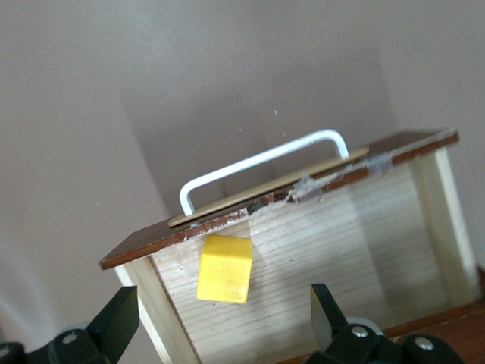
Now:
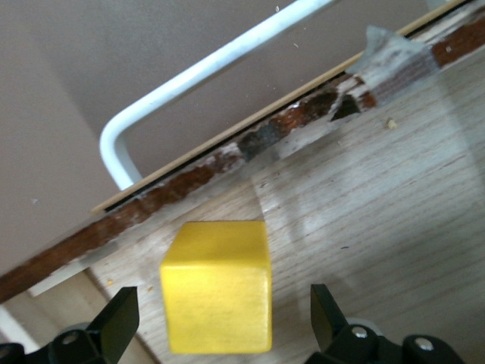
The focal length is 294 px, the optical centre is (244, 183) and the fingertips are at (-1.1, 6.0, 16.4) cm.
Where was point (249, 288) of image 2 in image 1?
[240, 270]
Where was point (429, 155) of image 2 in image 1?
[339, 218]
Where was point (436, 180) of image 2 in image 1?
[342, 231]
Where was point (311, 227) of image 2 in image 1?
[275, 246]
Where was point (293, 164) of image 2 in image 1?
[270, 213]
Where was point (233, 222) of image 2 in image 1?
[234, 238]
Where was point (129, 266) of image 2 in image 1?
[172, 254]
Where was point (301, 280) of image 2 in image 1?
[266, 275]
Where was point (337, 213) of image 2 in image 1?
[289, 241]
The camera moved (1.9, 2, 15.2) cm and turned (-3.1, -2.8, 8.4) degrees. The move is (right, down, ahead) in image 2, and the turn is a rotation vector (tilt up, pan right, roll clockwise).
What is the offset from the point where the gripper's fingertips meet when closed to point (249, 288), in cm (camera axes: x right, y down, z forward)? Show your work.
Match in image 1: (240, 270)
Lens distortion: small
Without the rotation = (240, 270) rotated by (3.1, 2.8, -8.4) degrees = (266, 252)
Parallax in y = 252 - 288 = -36 px
Pixels from centre = 252 - 183 = 69 px
Depth = (focal length * move down - pixels from centre * move ahead) / parallax = (294 * 2 - 69 * 15.2) / (-36) = (588 - 1048.8) / (-36) = -460.8 / (-36) = 12.8 cm
Right of the camera = (x - centre x) * depth / focal length = (249 - 244) * 12.8 / 294 = 0.2 cm
Down from the camera = (y - centre y) * depth / focal length = (288 - 183) * 12.8 / 294 = 4.6 cm
From the fingertips = (right, down, depth) - fingertips = (0.2, 4.6, 12.8) - (-1.1, 6.0, 16.4) = (1.3, -1.4, -3.6) cm
Between the fingers? maybe
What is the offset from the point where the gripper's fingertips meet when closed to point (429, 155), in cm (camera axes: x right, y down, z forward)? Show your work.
Match in image 1: (339, 218)
Lens distortion: small
Without the rotation = (339, 218) rotated by (3.1, 2.8, -8.4) degrees = (358, 187)
Parallax in x = 358 - 429 = -71 px
Pixels from centre = 358 - 244 = 114 px
Depth = (focal length * move right - pixels from centre * move ahead) / parallax = (294 * 1.9 - 114 * 15.2) / (-71) = (558.6 - 1732.8) / (-71) = -1174.2 / (-71) = 16.5 cm
Right of the camera = (x - centre x) * depth / focal length = (429 - 244) * 16.5 / 294 = 10.4 cm
Down from the camera = (y - centre y) * depth / focal length = (155 - 183) * 16.5 / 294 = -1.6 cm
From the fingertips = (right, down, depth) - fingertips = (10.4, -1.6, 16.5) - (-1.1, 6.0, 16.4) = (11.5, -7.6, 0.1) cm
Between the fingers? no
